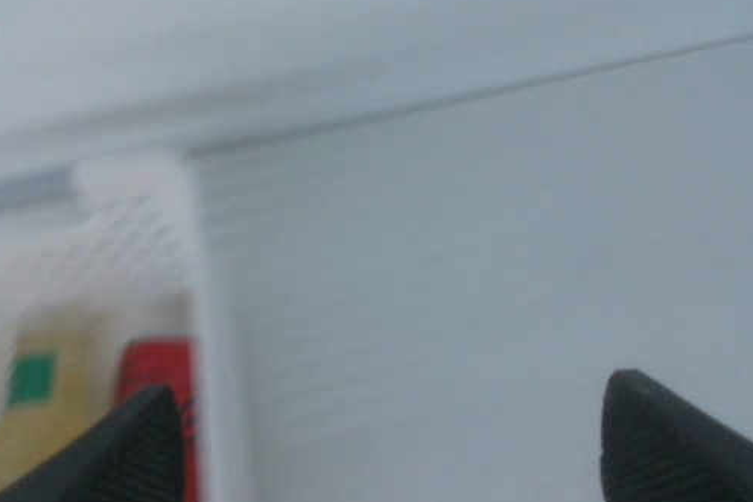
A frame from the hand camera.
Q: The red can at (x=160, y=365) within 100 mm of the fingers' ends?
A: No
